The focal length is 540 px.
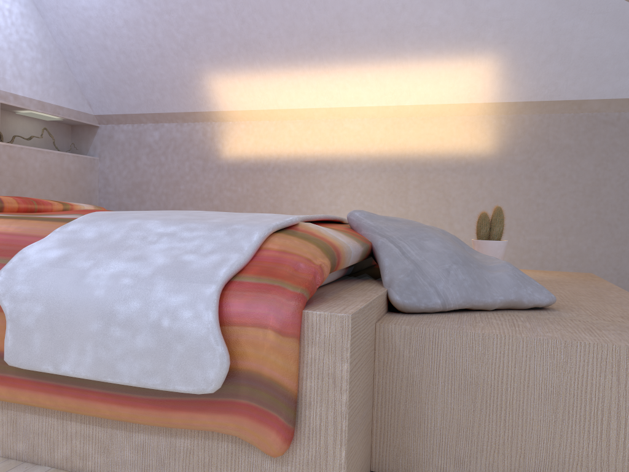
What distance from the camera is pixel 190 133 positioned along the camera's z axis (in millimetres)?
4457

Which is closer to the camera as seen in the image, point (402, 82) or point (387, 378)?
point (387, 378)

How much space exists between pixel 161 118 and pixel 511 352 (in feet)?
13.2

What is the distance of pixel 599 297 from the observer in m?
1.58

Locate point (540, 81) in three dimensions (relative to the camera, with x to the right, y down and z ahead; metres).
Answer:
(1.45, -0.99, 3.50)

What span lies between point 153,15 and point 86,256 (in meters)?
3.28

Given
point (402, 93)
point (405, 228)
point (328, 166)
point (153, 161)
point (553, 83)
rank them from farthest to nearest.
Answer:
point (153, 161) → point (328, 166) → point (402, 93) → point (553, 83) → point (405, 228)

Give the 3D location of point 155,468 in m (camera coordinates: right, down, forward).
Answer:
(-0.30, 0.43, 1.01)

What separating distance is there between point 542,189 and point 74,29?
11.8 feet

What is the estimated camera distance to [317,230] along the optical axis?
1189mm

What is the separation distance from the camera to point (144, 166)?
4.60 metres

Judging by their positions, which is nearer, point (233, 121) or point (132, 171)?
point (233, 121)

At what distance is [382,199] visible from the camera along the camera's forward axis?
13.1 ft

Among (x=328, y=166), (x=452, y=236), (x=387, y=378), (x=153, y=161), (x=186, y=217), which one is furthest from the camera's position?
(x=153, y=161)

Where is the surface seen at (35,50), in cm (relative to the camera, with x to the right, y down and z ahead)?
(-206, -138, 404)

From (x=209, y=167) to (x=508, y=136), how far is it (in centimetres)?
228

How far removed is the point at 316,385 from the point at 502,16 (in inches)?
120

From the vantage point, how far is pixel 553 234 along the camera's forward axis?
3.65m

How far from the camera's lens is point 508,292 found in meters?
1.28

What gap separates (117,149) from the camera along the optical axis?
4.68 m

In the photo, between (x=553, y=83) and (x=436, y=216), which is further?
(x=436, y=216)

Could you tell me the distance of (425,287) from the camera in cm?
123

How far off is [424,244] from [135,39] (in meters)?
3.42
